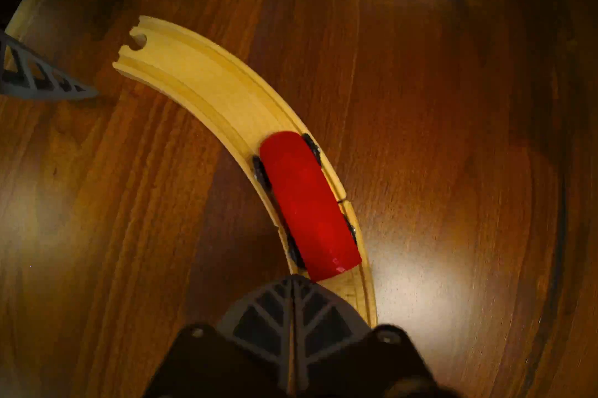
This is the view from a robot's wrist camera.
the red train longest dimension: 7 cm.
